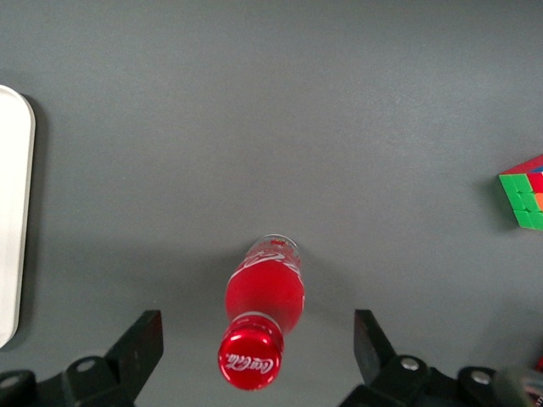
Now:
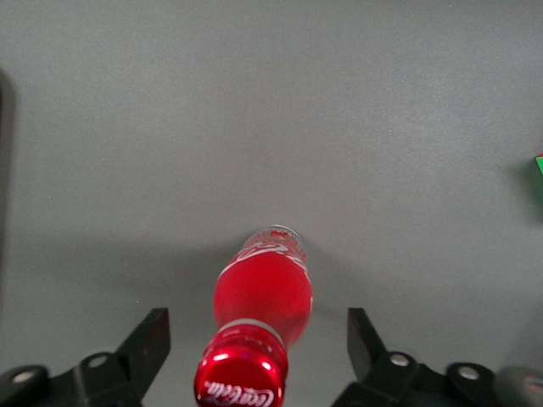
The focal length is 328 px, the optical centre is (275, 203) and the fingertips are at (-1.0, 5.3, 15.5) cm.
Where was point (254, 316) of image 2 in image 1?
[259, 309]
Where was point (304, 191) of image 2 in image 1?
[299, 205]
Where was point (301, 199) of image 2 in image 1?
[297, 212]
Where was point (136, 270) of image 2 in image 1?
[153, 274]
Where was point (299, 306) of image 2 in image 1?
[293, 302]
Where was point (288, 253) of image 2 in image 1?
[285, 261]
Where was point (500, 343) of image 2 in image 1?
[469, 336]
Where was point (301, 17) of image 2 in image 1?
[296, 55]
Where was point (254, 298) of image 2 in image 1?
[258, 296]
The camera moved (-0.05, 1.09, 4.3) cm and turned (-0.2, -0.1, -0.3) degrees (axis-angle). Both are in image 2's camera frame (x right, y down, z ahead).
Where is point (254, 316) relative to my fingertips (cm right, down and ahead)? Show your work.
Same point in image 1: (259, 309)
Lens distortion: small
Without the rotation = (259, 309) rotated by (0.2, 0.1, 0.3) degrees = (259, 308)
Disparity in y = 308 − 316 = -8 px, too small to triangulate
Depth ≈ 13.9 cm
Right of the camera = (x − centre x) × depth ÷ focal length = (254 − 275) × 13.9 ÷ 328 = -0.9 cm
Down from the camera = (y − centre y) × depth ÷ focal length = (316 − 203) × 13.9 ÷ 328 = 4.8 cm
From the fingertips = (right, down, depth) − fingertips = (-0.9, 4.8, 13.9) − (-1.0, 5.3, 15.5) = (0.1, -0.5, -1.6) cm
Would closing now pinch that exact spot? yes
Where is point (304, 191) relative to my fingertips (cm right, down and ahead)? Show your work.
Same point in image 1: (299, 205)
Lens distortion: small
Without the rotation = (299, 205) rotated by (0.2, 0.1, 0.3) degrees = (300, 204)
Disparity in y = 204 − 191 = 13 px
Pixels from centre = 204 − 203 = 1 px
Depth = (focal length × move down − pixels from centre × move ahead) ÷ disparity = (328 × 1.09 − 1 × 4.3) ÷ 13 = (357.52 − 4.3) ÷ 13 = 353.22 ÷ 13 = 27.2 cm
Right of the camera = (x − centre x) × depth ÷ focal length = (304 − 275) × 27.2 ÷ 328 = 2.4 cm
Down from the camera = (y − centre y) × depth ÷ focal length = (191 − 203) × 27.2 ÷ 328 = -1.0 cm
From the fingertips = (right, down, depth) − fingertips = (2.4, -1.0, 27.2) − (-1.0, 5.3, 15.5) = (3.4, -6.3, 11.7) cm
Would closing now pinch that exact spot? no
